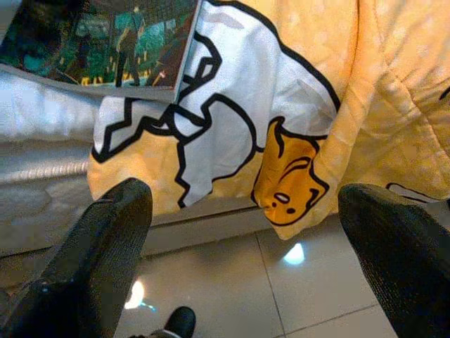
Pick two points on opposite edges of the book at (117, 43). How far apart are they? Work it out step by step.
True size ≈ 14.0 cm
Edges: (6, 31), (187, 51)
Size in the image = √((187 − 6)² + (51 − 31)²) = 182 px
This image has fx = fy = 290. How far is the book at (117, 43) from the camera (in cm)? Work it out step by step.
Distance = focal length × true size ÷ size in the image = 290 × 14.0 ÷ 182 = 22.3 cm
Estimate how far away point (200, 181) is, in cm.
27.0
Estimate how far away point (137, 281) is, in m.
0.686
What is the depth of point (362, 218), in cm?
8.8
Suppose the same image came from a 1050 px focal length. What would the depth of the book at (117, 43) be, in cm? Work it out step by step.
Distance = focal length × true size ÷ size in the image = 1050 × 14.0 ÷ 182 = 80.8 cm
